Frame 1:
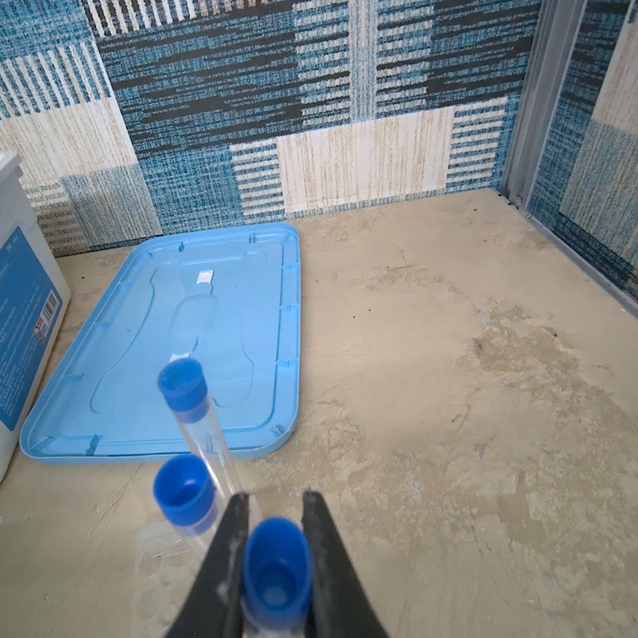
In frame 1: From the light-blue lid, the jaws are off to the right as seen in the photo.
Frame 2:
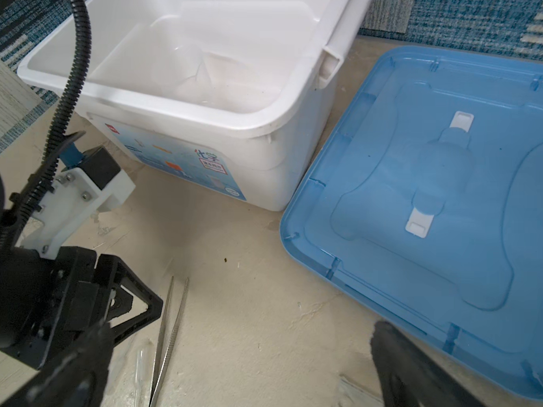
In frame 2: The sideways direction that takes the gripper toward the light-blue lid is right.
